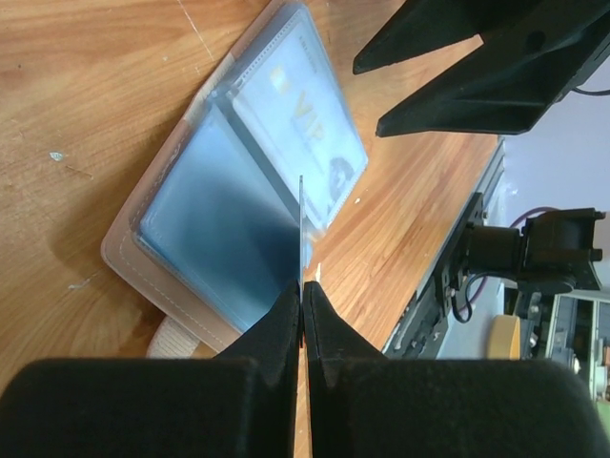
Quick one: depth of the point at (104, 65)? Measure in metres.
Roughly 0.129 m.
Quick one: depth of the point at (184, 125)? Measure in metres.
Roughly 0.147 m.
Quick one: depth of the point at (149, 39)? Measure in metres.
Roughly 0.141 m.
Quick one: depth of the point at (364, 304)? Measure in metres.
Roughly 0.304 m.
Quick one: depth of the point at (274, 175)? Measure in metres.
Roughly 0.185 m.
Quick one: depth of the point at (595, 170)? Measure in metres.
Roughly 0.681 m.
